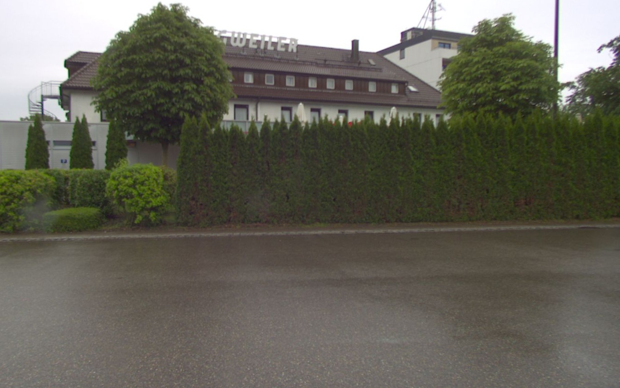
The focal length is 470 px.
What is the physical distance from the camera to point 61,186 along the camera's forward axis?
49.1 feet

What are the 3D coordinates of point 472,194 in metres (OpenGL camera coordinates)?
(4.50, 0.01, -13.79)

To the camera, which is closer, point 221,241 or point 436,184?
point 221,241

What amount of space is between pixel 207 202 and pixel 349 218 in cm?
396

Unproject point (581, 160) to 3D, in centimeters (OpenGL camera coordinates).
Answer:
(756, 93, -1414)

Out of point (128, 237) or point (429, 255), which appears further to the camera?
point (429, 255)

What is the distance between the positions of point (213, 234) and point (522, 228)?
791 cm

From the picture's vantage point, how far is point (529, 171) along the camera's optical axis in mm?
13984

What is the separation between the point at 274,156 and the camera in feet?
41.9

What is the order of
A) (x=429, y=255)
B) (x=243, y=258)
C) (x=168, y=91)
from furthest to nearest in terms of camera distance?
(x=168, y=91) > (x=429, y=255) > (x=243, y=258)

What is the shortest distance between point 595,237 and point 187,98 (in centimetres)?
1297

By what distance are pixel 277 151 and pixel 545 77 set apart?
904cm

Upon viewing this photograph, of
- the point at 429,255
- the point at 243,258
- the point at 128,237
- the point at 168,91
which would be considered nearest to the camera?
the point at 128,237

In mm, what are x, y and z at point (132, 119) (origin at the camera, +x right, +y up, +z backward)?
(-6341, 2575, -15956)

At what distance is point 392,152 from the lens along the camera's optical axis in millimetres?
13406

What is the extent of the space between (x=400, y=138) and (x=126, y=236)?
25.7ft

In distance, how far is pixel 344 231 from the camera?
12.1 m

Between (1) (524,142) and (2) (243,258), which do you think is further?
(1) (524,142)

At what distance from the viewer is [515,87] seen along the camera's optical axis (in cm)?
1619

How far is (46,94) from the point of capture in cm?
3185

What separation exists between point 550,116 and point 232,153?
30.0 feet

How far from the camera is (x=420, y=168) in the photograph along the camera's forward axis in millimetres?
13536

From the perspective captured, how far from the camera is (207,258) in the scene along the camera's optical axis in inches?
491
